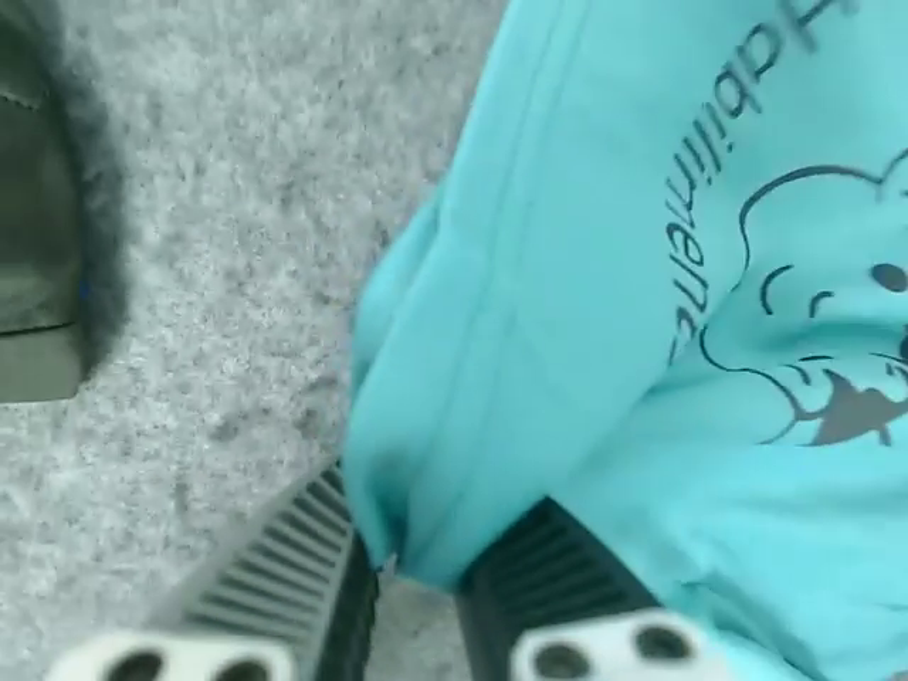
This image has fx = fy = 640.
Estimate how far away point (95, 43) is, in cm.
16.4
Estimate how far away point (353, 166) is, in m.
0.177
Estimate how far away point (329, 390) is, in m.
0.201
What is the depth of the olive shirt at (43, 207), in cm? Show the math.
True size ≈ 9.0 cm
Opposite edges: (43, 63), (43, 400)
Size in the image = 400 - 63 = 337 px
Depth = focal length × true size / size in the image = 640 × 9.0 / 337 = 17.1 cm
